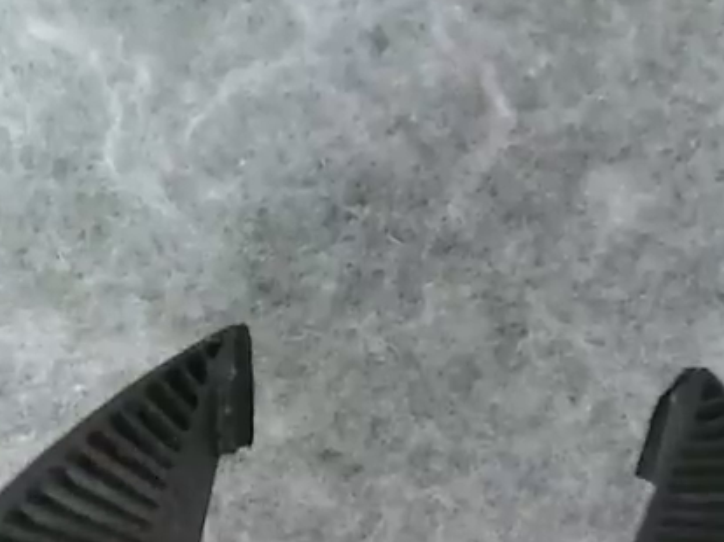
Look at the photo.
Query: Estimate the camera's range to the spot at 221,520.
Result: 5.8 inches
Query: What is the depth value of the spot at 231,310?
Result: 5.5 inches
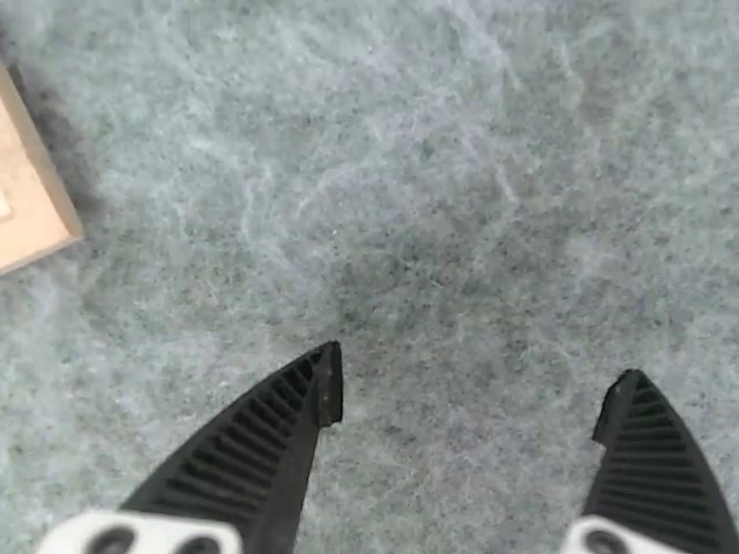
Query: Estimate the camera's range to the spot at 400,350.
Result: 5.5 inches
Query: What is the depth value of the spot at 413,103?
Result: 5.2 inches
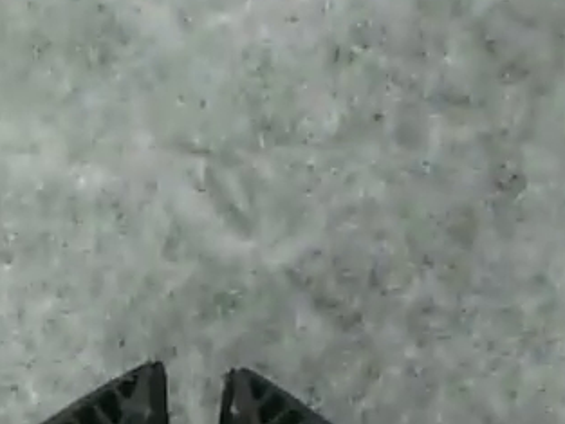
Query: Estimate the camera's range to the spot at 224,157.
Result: 5.7 inches
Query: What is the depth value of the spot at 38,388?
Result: 5.2 inches
